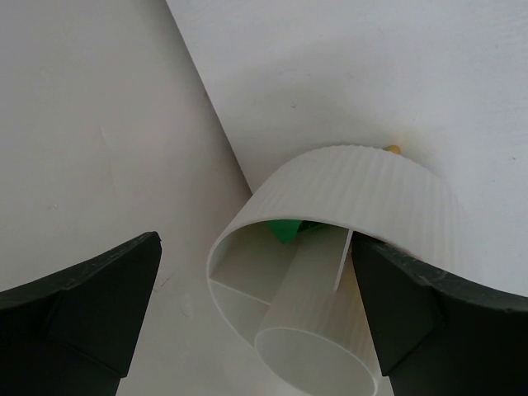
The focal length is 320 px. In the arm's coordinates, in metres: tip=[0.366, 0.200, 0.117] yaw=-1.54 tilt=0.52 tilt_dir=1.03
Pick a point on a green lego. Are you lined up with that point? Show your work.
Green lego: pixel (288, 228)
Spot straight below the gripper: (318, 152)
Offset right in the image ≈ 0.003 m
Offset up in the image ≈ -0.020 m
Image right, in the arm's axes = (cos(yaw), sin(yaw)) = (cos(-1.54), sin(-1.54)) = (0.031, -1.000)
Image up, in the arm's axes = (-sin(yaw), cos(yaw)) = (1.000, 0.031)
Move = offset right * image right + offset up * image up = 0.003 * (0.031, -1.000) + (-0.020) * (1.000, 0.031) = (-0.020, -0.004) m
Target = tip + move = (0.366, 0.200) + (-0.020, -0.004) = (0.346, 0.196) m
Distance to move = sqrt((-0.020)^2 + (-0.004)^2) = 0.02040 m
Lined up (within 0.02 m)? 0.02040 >= 0.02, so no
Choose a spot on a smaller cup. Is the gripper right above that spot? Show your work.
Smaller cup: pixel (322, 351)
Spot straight below the gripper: (318, 152)
Offset right in the image ≈ 0.039 m
Offset up in the image ≈ -0.067 m
Image right, in the arm's axes = (cos(yaw), sin(yaw)) = (cos(-1.54), sin(-1.54)) = (0.031, -1.000)
Image up, in the arm's axes = (-sin(yaw), cos(yaw)) = (1.000, 0.031)
Move = offset right * image right + offset up * image up = 0.039 * (0.031, -1.000) + (-0.067) * (1.000, 0.031) = (-0.066, -0.041) m
Target = tip + move = (0.366, 0.200) + (-0.066, -0.041) = (0.300, 0.159) m
Distance to move = sqrt((-0.066)^2 + (-0.041)^2) = 0.078 m
Lined up (within 0.02 m)? 0.078 >= 0.02, so no
